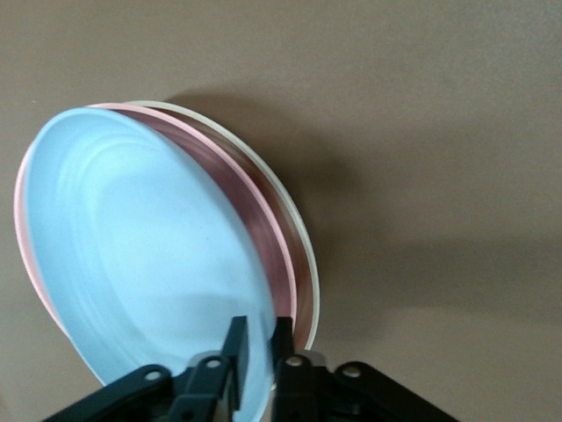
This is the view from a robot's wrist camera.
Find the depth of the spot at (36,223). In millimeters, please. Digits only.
212
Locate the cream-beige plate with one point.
(299,237)
